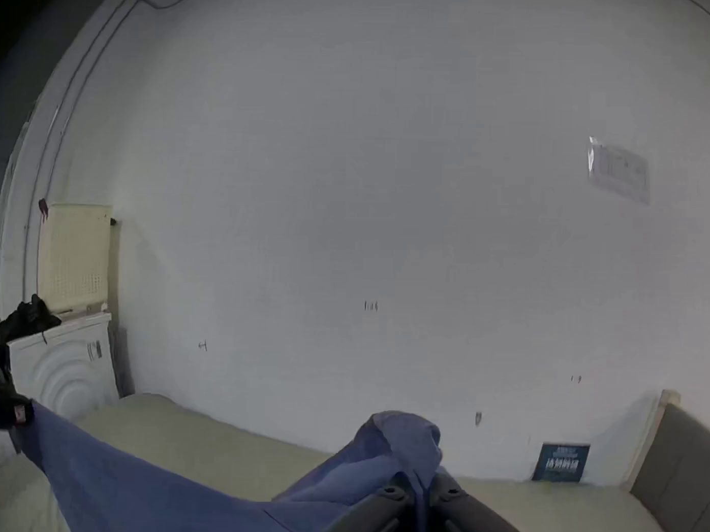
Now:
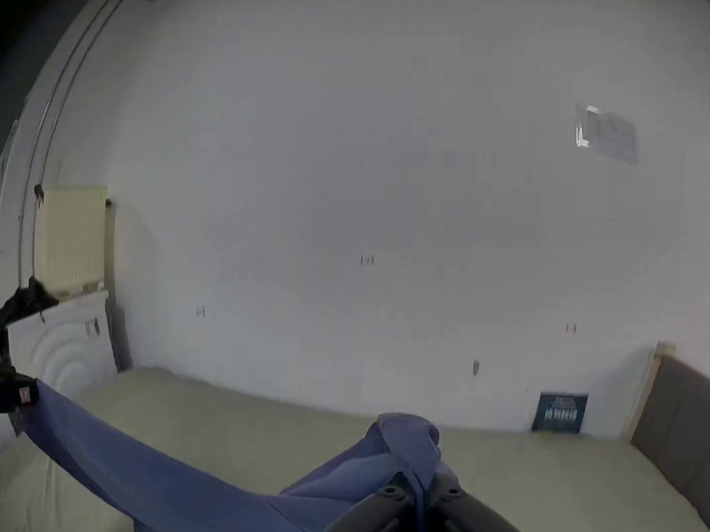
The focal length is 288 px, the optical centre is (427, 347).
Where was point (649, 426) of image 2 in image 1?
[650, 477]
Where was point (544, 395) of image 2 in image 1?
[546, 445]
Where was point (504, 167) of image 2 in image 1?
[514, 213]
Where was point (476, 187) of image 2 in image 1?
[484, 235]
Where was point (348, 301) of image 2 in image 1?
[351, 347]
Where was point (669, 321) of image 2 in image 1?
[674, 368]
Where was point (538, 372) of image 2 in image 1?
[540, 424]
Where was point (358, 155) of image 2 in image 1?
[363, 196]
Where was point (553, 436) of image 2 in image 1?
[553, 485]
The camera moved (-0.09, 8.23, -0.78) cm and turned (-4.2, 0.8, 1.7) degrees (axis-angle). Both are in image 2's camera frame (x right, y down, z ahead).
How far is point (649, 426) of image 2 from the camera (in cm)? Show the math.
Same point in image 1: (650, 477)
Lens distortion: too large to triangulate
Depth ≈ 70.2 cm
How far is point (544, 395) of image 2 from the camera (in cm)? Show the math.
Same point in image 1: (546, 445)
Lens distortion: too large to triangulate
Depth ≈ 86.2 cm
